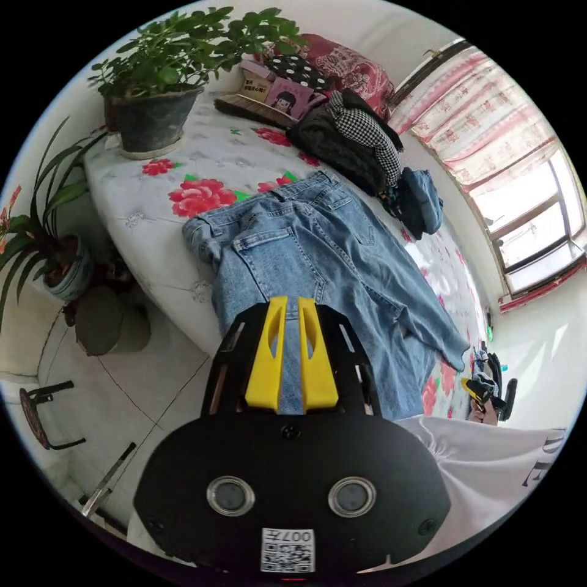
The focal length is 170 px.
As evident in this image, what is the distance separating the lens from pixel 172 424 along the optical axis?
73.6 centimetres

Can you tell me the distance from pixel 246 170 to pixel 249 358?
47.5 centimetres

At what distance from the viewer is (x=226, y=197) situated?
0.320 meters

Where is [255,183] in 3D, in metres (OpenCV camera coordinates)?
(-0.096, -0.282, 0.366)

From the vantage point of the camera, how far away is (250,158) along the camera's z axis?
0.392 metres

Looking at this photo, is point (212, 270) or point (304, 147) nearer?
point (212, 270)

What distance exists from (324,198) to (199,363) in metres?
1.123

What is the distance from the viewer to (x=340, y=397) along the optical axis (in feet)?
0.202

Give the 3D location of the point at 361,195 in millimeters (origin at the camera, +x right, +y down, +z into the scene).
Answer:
(260, -402, 579)

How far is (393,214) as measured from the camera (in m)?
0.656

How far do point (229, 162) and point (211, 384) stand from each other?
20.04 inches

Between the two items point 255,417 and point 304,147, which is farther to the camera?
point 304,147

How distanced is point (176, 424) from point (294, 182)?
54.07 inches

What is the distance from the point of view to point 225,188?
0.326 m

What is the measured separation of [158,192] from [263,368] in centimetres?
40.8

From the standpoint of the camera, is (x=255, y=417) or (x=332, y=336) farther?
(x=332, y=336)

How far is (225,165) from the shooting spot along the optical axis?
348 millimetres

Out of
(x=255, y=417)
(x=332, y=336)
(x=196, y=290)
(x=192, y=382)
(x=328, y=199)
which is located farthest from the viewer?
(x=192, y=382)

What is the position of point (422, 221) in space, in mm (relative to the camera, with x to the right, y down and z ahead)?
(591, -356, 623)

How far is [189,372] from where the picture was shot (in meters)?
0.918

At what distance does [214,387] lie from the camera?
0.209ft

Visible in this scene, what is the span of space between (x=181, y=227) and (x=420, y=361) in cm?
67.2

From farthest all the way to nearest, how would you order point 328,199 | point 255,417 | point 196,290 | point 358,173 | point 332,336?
point 358,173 → point 328,199 → point 196,290 → point 332,336 → point 255,417
